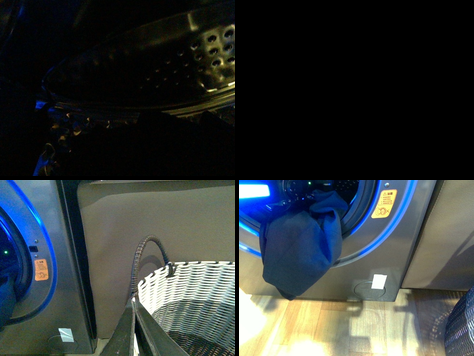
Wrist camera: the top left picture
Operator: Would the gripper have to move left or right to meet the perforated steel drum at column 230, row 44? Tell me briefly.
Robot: From what I can see, right.
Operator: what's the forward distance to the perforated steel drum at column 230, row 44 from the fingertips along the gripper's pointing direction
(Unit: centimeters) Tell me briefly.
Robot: Estimated 13.8 cm.
